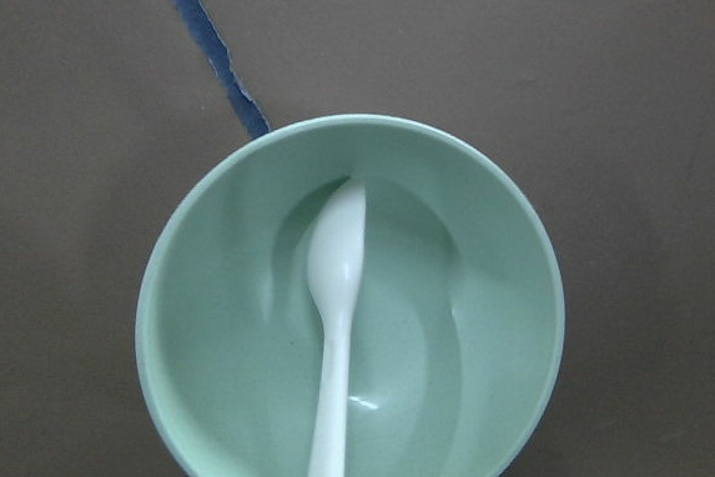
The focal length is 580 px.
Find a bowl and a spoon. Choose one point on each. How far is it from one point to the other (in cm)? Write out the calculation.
Bowl: pixel (459, 320), depth ≈ 23.0 cm
Spoon: pixel (338, 237), depth ≈ 21.3 cm
Difference in the image plane ≈ 5.7 cm
Depth difference = 23.0 − 21.3 = 1.7 cm
Distance = √(difference in the image plane² + depth difference²) = √(5.7² + 1.7²) = 5.9 cm
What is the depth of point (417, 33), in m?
0.235
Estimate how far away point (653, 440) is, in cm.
26.2
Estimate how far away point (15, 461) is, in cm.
22.1
